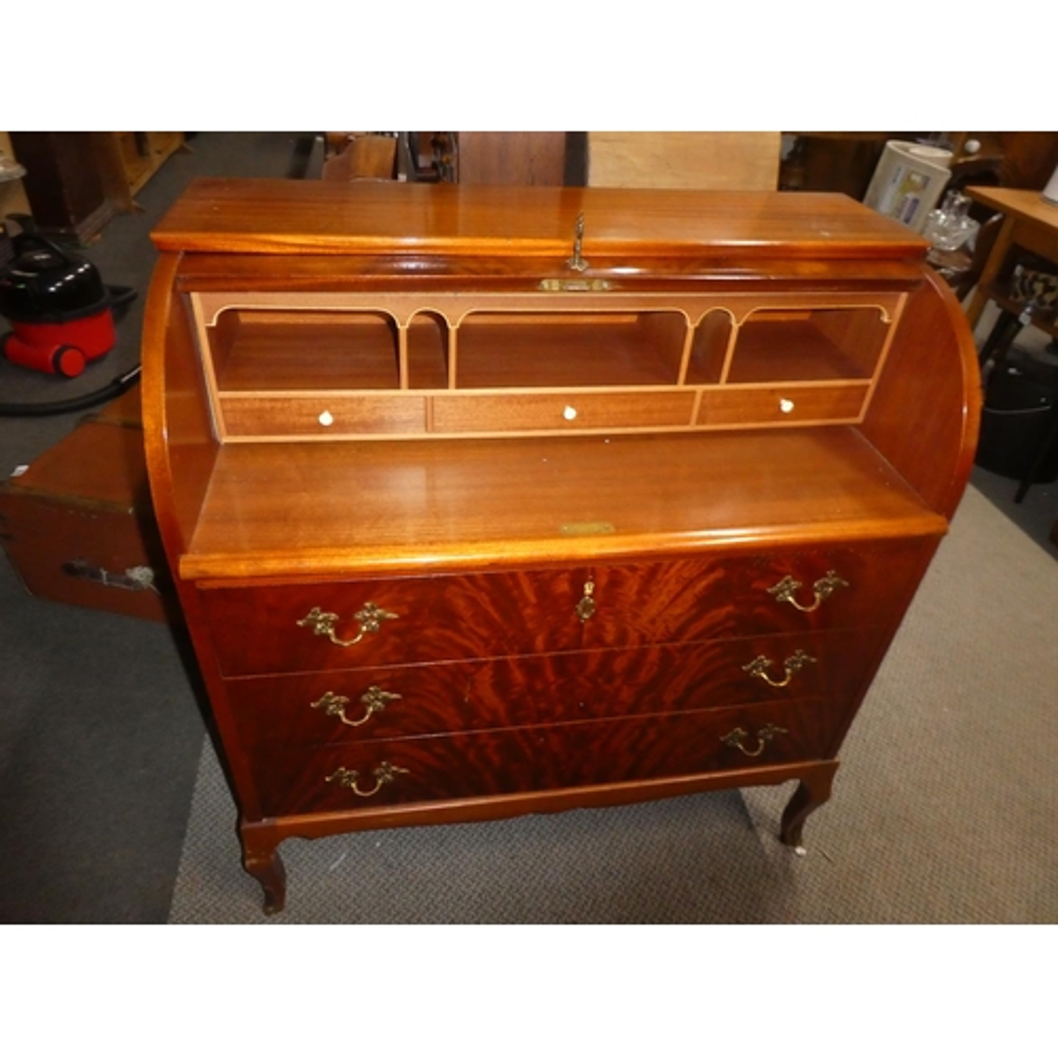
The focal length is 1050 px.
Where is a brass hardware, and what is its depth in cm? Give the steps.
Pixel: (329, 623)
Endpoints: (299, 625), (398, 614)
Size in the image = sqrt((398 - 299)^2 + (625 - 614)^2) = 100 px
Real size ≈ 12.6 cm
Distance from the camera = focal length * real size / size in the image = 1050 * 12.6 / 100 = 132.3 cm
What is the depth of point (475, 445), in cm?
146.0
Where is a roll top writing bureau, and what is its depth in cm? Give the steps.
Pixel: (538, 491)
Endpoints: (163, 523), (970, 447)
Size in the image = sqrt((970 - 163)^2 + (523 - 447)^2) = 811 px
Real size ≈ 109.5 cm
Distance from the camera = focal length * real size / size in the image = 1050 * 109.5 / 811 = 141.8 cm
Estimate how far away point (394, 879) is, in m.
1.758
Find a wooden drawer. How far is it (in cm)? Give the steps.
Pixel: (544, 688)
Endpoints: (233, 714), (868, 663)
Size in the image = sqrt((868 - 233)^2 + (714 - 663)^2) = 637 px
Real size ≈ 89.1 cm
Distance from the camera = focal length * real size / size in the image = 1050 * 89.1 / 637 = 146.9 cm
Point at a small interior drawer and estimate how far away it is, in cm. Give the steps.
Pixel: (559, 411)
Endpoints: (432, 415), (692, 409)
Size in the image = sqrt((692 - 432)^2 + (415 - 409)^2) = 260 px
Real size ≈ 36.3 cm
Distance from the camera = focal length * real size / size in the image = 1050 * 36.3 / 260 = 146.6 cm
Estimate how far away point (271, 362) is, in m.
1.444
